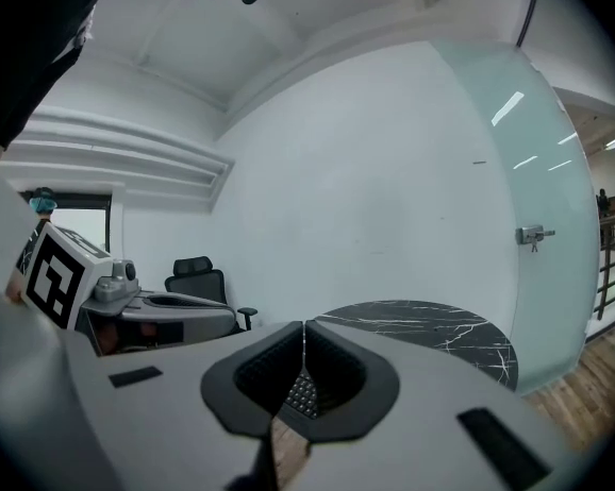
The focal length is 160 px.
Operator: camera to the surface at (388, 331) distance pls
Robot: Maybe 556 mm.
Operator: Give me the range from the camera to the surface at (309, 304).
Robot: Somewhere near 1090 mm.
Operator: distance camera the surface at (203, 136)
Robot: Maybe 1480 mm.
